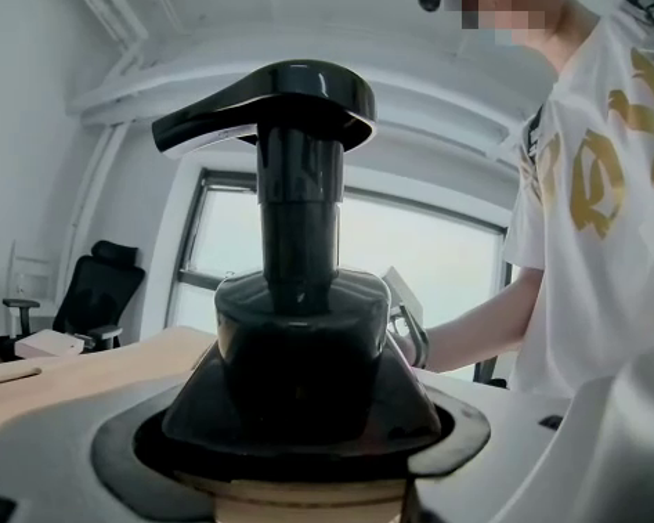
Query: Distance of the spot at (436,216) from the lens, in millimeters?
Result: about 1541 millimeters
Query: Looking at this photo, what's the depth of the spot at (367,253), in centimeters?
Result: about 149.9 centimeters
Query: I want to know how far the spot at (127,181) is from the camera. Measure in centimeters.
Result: about 111.1 centimeters
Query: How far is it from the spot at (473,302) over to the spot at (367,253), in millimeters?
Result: about 954 millimeters
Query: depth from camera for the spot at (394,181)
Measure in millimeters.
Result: about 1306 millimeters
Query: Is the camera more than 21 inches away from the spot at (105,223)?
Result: yes
